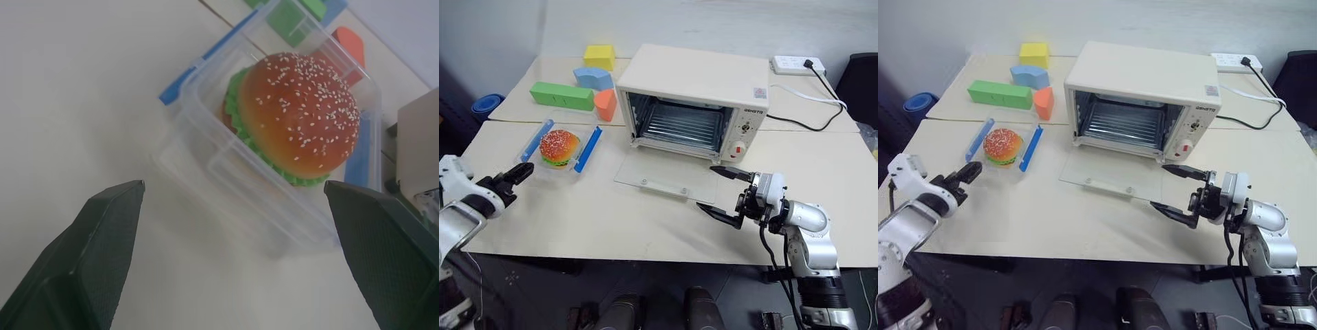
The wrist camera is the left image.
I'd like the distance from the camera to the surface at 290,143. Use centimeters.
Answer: Roughly 17.4 cm.
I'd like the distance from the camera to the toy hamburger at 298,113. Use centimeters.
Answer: Roughly 17.3 cm.
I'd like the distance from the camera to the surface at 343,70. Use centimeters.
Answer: Roughly 27.6 cm.
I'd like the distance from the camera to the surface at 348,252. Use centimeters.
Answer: Roughly 8.7 cm.
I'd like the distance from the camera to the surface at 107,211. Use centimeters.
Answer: Roughly 6.9 cm.
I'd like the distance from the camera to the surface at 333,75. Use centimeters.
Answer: Roughly 20.2 cm.
